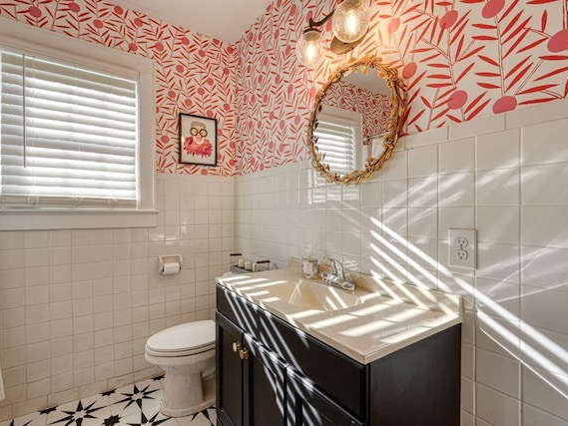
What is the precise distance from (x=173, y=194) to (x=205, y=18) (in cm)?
130

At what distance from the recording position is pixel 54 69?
1.73 meters

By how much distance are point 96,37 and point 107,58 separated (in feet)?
0.48

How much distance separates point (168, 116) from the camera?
2.13 metres

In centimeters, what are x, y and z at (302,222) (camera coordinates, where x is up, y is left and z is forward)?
(-6, -11, 172)

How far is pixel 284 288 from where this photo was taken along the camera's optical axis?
1.46 metres

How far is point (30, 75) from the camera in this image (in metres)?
1.66

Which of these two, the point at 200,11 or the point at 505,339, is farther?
the point at 200,11

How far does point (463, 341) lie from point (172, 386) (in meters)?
1.61

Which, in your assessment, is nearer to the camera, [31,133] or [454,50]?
[454,50]

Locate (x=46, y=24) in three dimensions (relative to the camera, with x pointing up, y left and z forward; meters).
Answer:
(1.15, 1.45, 1.71)

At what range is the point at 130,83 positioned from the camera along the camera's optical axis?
6.51ft

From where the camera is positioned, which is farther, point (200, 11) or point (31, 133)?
point (200, 11)

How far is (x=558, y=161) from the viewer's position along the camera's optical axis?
0.83 meters

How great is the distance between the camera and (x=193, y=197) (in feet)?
7.38

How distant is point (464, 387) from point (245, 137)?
2.00 meters

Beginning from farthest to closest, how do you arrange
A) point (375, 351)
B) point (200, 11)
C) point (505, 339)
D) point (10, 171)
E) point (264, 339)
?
1. point (200, 11)
2. point (10, 171)
3. point (264, 339)
4. point (505, 339)
5. point (375, 351)

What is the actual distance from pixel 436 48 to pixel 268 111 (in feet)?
3.82

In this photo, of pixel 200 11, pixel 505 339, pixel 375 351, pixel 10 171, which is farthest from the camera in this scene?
pixel 200 11

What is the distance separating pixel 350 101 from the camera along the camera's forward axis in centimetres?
141

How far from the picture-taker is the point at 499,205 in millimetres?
936

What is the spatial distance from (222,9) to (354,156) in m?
1.50

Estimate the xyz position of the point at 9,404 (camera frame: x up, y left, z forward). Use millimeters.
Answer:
(-1122, 1609, 1625)
